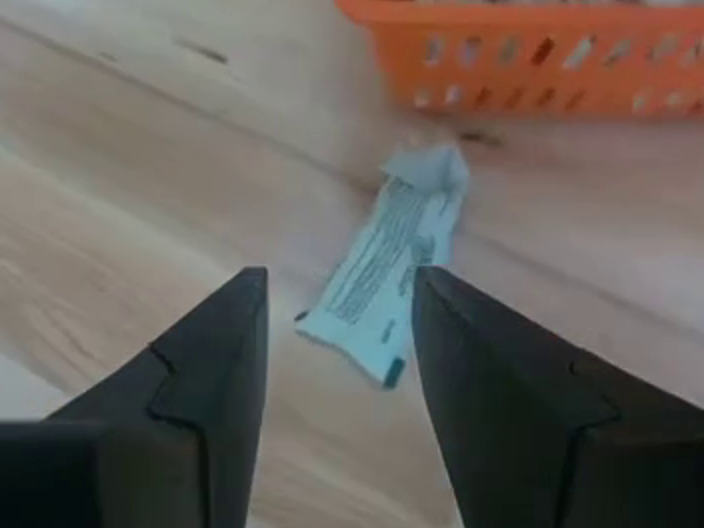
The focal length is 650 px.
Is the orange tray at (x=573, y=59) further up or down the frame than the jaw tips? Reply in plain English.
In the frame, the orange tray at (x=573, y=59) appears further up.
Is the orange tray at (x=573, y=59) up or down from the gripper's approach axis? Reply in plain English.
For pointing at the orange tray at (x=573, y=59), the required vertical shift in gripper coordinates is up.
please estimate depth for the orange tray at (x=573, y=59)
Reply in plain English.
The camera is separated from the orange tray at (x=573, y=59) by 130 mm.
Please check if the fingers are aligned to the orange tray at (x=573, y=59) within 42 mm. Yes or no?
no
